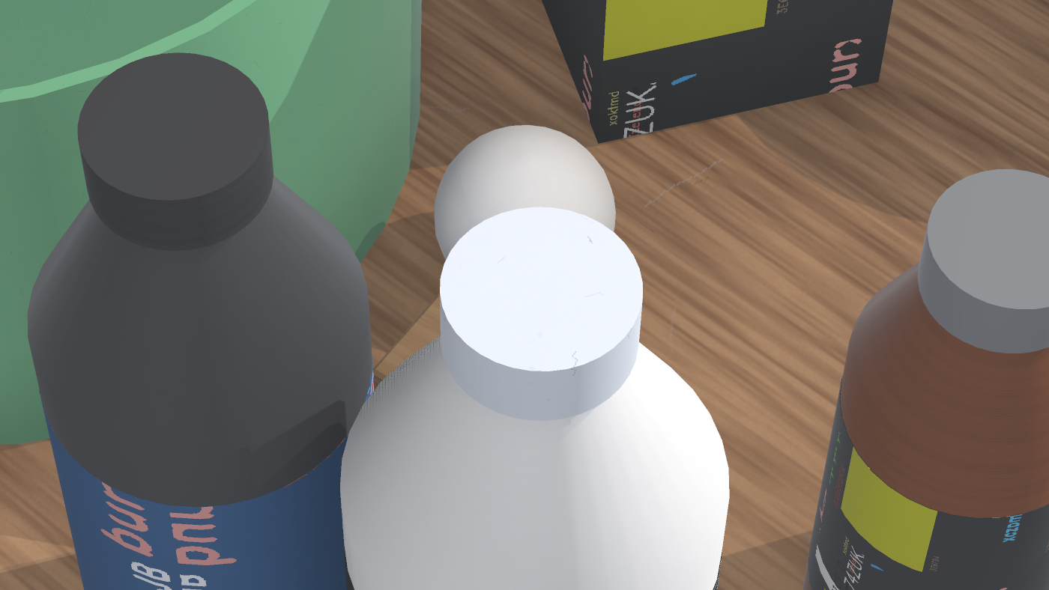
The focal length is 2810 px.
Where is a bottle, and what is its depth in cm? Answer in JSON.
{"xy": [198, 345], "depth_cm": 45.5}
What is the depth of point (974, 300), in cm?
47.1
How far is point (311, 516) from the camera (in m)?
0.494
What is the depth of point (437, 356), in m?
0.435
